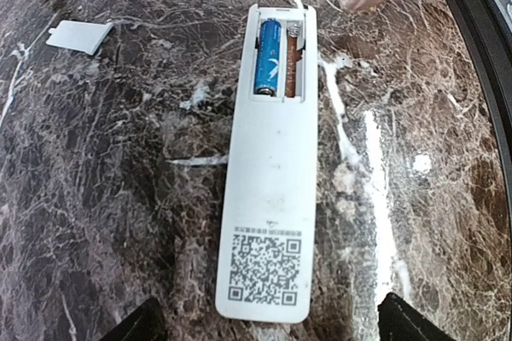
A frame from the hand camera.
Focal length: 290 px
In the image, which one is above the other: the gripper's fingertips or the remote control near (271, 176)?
the remote control near (271, 176)
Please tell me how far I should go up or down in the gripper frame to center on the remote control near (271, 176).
36 mm up
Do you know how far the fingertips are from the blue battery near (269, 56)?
109 mm
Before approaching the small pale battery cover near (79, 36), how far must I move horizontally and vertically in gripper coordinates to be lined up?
137 mm to the left / 100 mm up
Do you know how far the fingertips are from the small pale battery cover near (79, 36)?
212 mm
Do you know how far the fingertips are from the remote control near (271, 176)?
52 mm
